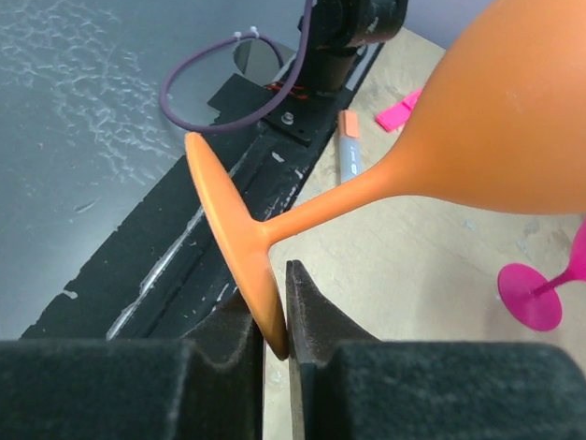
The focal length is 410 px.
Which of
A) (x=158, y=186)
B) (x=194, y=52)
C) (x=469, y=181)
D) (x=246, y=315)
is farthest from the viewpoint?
(x=194, y=52)

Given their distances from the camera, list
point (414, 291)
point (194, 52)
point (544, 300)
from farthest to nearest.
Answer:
point (194, 52)
point (544, 300)
point (414, 291)

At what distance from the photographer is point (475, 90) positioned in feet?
0.363

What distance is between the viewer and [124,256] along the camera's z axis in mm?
313

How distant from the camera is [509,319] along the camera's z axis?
40.1 cm

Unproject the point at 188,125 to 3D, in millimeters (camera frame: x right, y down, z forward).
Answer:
(-103, -92, 395)

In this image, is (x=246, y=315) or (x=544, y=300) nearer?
(x=246, y=315)

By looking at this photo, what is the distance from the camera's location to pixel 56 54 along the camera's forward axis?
402 millimetres

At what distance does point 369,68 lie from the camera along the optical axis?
56.4cm

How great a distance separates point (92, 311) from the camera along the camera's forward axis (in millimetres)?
284

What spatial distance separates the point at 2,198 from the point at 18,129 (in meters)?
0.073

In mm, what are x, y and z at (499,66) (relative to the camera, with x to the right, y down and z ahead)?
(53, -40, 106)

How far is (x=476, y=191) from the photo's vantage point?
0.119 meters

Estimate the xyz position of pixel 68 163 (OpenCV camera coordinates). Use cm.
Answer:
(-19.3, -4.9, 34.2)

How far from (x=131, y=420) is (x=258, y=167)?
386mm

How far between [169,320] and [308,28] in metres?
0.308

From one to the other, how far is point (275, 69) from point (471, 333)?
14.29 inches

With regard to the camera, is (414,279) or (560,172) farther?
(414,279)

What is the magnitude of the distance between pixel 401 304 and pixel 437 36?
50.5cm

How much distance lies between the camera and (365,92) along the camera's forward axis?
535 millimetres

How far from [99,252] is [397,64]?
486 mm

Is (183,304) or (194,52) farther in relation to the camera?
(194,52)

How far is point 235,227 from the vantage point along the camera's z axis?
0.104 meters
